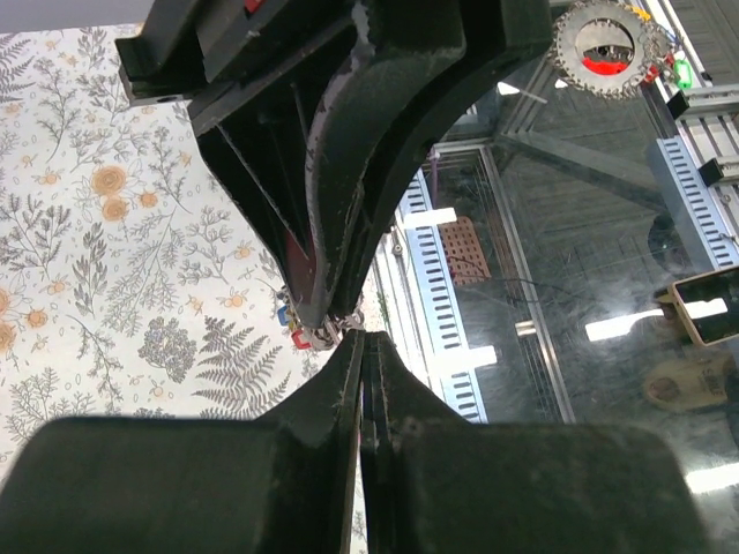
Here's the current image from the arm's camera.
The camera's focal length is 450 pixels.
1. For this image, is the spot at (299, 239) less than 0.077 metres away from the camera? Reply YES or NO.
NO
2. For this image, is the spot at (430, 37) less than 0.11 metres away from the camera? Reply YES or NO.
YES
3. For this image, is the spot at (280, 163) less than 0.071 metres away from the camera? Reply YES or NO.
NO
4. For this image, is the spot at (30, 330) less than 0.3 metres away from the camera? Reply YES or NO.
NO
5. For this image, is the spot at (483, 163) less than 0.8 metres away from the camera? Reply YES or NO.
YES
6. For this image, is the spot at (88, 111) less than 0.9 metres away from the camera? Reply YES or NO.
YES
